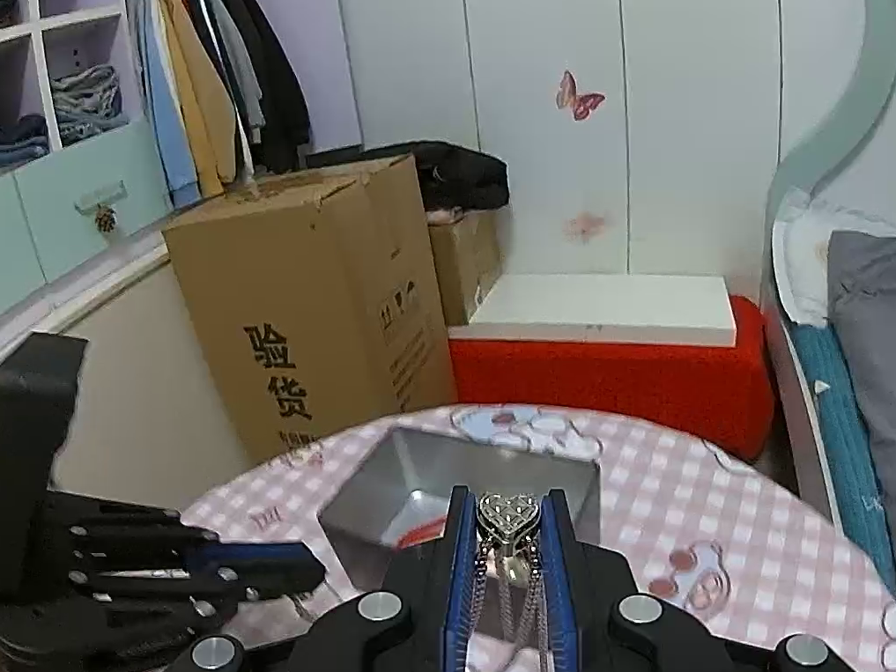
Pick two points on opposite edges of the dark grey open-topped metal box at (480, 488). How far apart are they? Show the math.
Real span ≈ 16.5 cm
Edges: (320, 522), (596, 464)
Span in pixels = √((596 - 320)² + (522 - 464)²) = 282 px
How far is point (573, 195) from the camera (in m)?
1.385
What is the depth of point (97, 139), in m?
0.807
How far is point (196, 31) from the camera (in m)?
0.942
